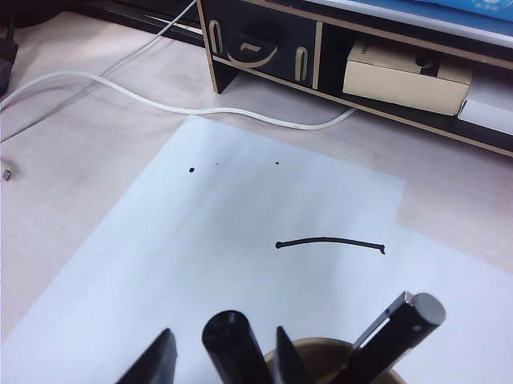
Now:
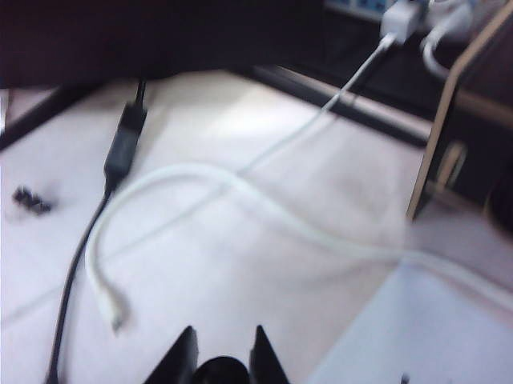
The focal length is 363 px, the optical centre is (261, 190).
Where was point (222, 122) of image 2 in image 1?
[83, 49]
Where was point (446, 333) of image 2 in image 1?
[234, 143]
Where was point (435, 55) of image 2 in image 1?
out of view
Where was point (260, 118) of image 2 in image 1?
[115, 45]
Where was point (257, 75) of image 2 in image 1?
[110, 18]
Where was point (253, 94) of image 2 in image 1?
[108, 30]
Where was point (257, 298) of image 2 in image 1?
[114, 146]
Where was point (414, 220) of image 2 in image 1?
[221, 91]
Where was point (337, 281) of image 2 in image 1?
[169, 129]
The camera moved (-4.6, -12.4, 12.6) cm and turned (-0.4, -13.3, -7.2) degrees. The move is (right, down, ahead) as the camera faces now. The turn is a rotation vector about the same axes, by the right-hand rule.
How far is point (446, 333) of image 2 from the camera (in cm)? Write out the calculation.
Match in image 1: (234, 143)
Lens distortion: small
Without the rotation = (234, 143) rotated by (0.4, 13.3, 7.2) degrees = (325, 142)
Parallax in y = 142 − 333 = -191 px
Pixels from centre = 142 − 190 = -48 px
Depth = (focal length × move down − pixels from centre × move ahead) ÷ parallax = (363 × (-12.4) − (-48) × 12.6) ÷ (-191) = (-4501.2 − (-604.8)) ÷ (-191) = -3896.4 ÷ (-191) = 20.4 cm
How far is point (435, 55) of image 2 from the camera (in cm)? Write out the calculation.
Match in image 1: out of view, so can't triangulate
Estimated depth ≈ 33.6 cm
